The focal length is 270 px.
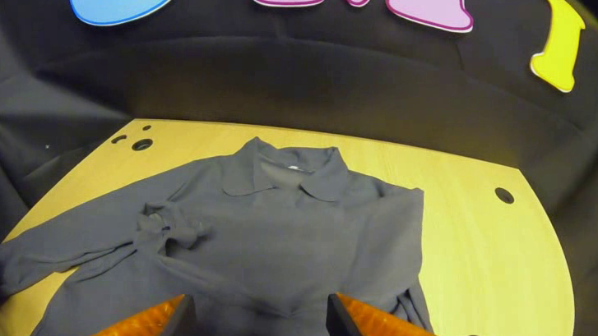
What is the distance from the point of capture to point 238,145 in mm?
568

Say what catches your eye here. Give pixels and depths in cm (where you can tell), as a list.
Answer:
- dark grey button shirt (272,248): 33.3 cm
- yellow wooden table (493,255)

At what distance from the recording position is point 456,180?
0.498m

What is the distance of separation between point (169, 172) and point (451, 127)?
600mm

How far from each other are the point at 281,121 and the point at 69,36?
23.01 inches

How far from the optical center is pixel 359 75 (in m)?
0.454

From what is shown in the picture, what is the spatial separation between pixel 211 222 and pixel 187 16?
1.333 feet

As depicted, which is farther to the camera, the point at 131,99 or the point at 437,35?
the point at 131,99

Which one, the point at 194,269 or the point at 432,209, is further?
the point at 432,209

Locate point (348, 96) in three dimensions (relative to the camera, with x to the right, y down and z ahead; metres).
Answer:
(0.101, -0.161, 0.504)

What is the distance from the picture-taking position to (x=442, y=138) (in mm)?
548

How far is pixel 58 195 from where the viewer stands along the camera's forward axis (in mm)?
400

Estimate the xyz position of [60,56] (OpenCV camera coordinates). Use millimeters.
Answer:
(-586, -357, 407)

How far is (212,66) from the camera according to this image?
18.60 inches

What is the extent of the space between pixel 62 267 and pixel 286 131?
1.830ft

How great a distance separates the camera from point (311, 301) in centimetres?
26.5

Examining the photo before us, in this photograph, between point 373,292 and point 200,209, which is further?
point 200,209

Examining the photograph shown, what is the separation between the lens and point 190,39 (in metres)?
0.412
